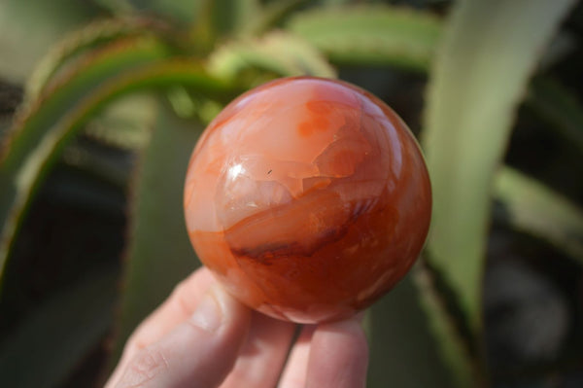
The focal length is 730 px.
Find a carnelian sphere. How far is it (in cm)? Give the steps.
Position in the image: (308, 199)
Edges: (193, 153), (421, 244)
Size in the image = √((421 − 193)² + (244 − 153)²) = 245 px
Physical size ≈ 6.5 cm
Distance from the camera = focal length × physical size ÷ size in the image = 730 × 6.5 ÷ 245 = 19.4 cm
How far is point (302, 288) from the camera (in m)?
0.20
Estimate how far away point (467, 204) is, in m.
0.28
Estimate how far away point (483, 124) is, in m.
0.28
